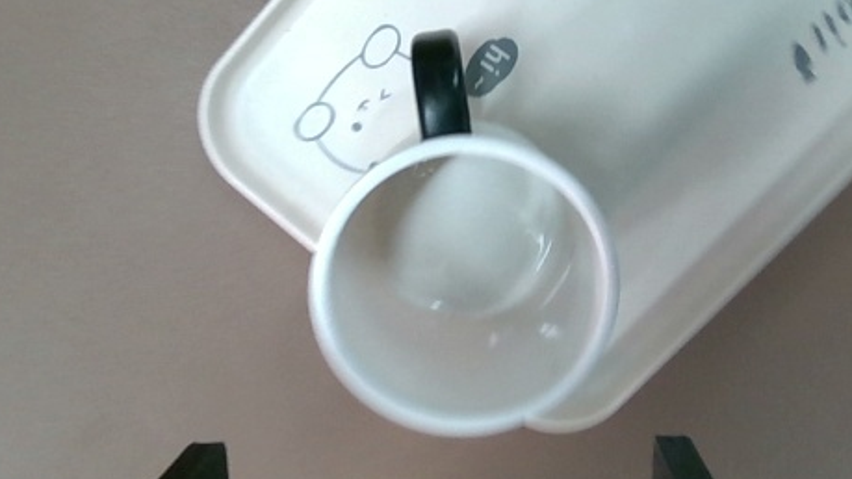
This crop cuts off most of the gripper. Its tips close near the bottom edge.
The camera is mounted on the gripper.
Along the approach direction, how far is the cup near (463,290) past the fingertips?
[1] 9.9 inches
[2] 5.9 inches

2

